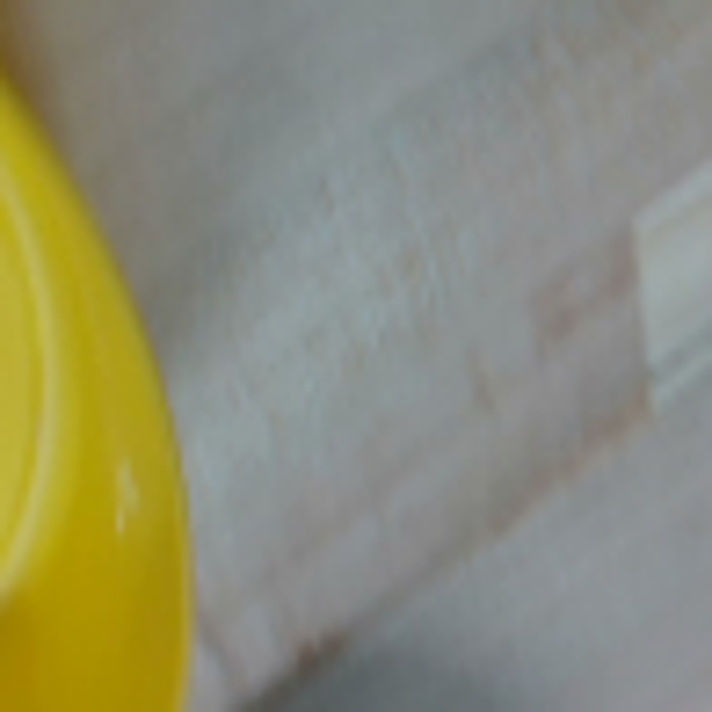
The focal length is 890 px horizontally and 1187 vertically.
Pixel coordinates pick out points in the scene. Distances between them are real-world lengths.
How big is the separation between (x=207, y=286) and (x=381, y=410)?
0.038 metres

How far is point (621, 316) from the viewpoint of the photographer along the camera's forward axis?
174mm

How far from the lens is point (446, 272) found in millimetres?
159

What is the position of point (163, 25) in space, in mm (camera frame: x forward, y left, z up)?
(130, 28, 36)

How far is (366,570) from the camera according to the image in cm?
17.5

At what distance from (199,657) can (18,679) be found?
1.65 inches

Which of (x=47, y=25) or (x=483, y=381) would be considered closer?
(x=47, y=25)

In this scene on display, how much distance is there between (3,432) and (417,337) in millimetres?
71

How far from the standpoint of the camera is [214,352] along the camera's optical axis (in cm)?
14.9

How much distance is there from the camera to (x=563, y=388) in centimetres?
17.6

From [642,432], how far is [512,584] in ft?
0.116

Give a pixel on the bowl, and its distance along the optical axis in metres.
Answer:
[3,512], 0.136 metres

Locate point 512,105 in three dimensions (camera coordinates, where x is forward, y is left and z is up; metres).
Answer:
(0.152, -0.026, 0.032)

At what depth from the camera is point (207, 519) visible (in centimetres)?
15.9

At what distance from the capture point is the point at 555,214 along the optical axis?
0.532ft

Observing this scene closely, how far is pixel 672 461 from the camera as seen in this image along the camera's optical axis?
0.192 m

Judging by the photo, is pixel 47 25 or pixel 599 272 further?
pixel 599 272
